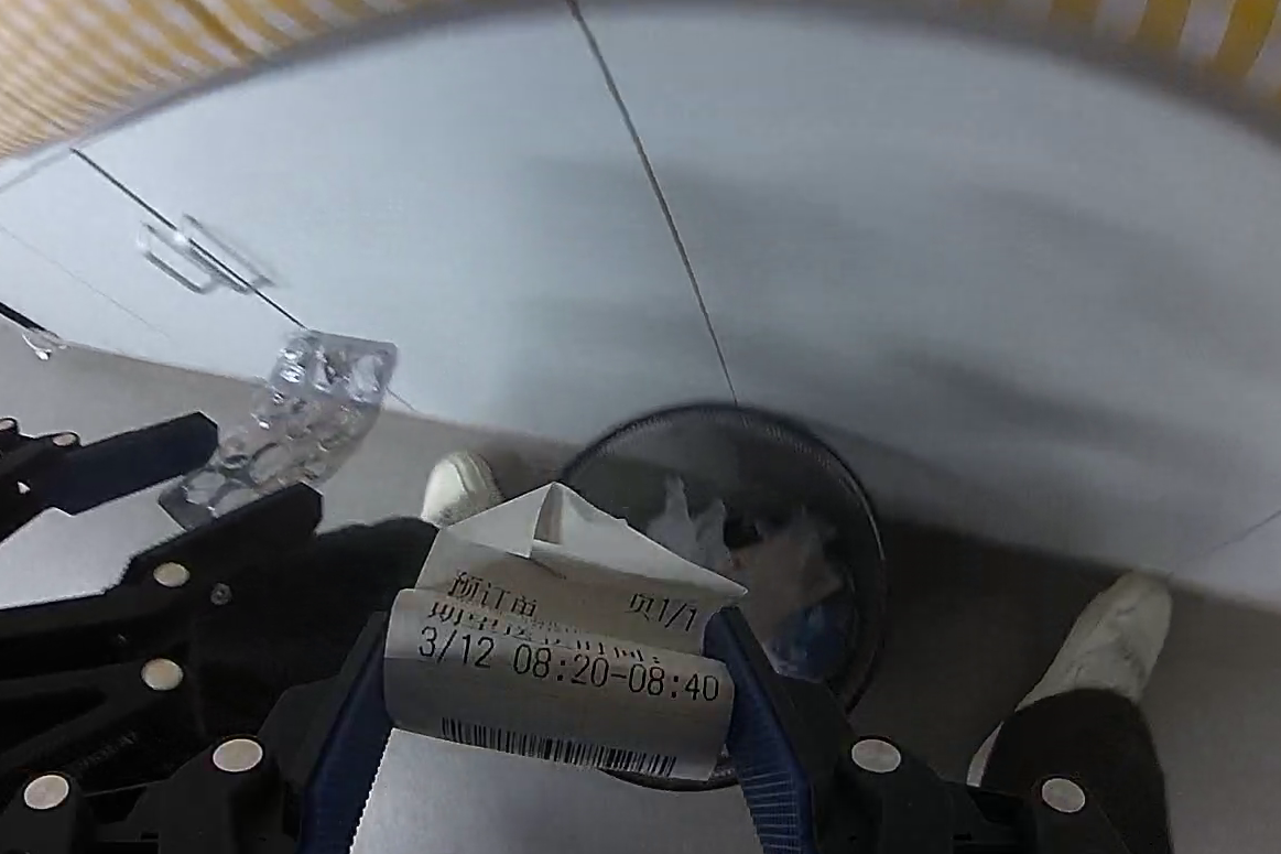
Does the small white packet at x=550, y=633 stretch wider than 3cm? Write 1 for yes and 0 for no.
1
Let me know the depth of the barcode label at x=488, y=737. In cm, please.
~9.9cm
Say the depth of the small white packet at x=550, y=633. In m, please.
~0.101m
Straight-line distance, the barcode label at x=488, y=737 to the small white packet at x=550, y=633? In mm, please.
~19mm
